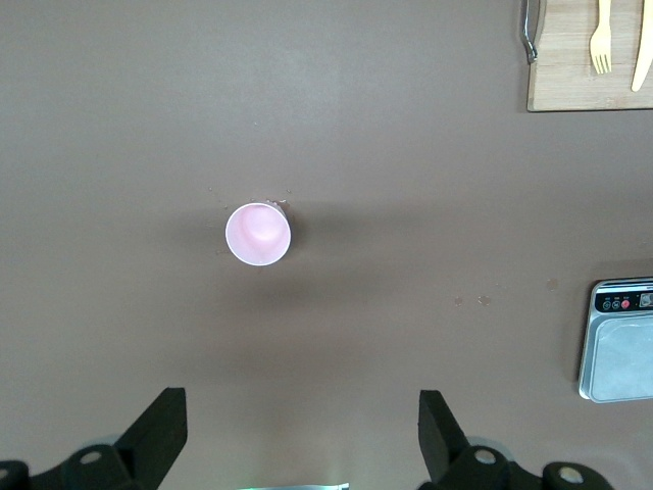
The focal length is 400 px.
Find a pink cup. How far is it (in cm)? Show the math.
Location: (257, 232)
Endpoints: (227, 244), (288, 224)
Size in pixels = sqrt((288 - 227)**2 + (244 - 224)**2) = 64 px
Real size ~ 8.2 cm
Depth = focal length * real size / size in pixels = 400 * 8.2 / 64 = 51.2 cm
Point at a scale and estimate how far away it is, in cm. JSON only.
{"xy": [617, 351], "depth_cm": 59.7}
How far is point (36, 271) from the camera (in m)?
0.543
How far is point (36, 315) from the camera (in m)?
0.560
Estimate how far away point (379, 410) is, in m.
0.637
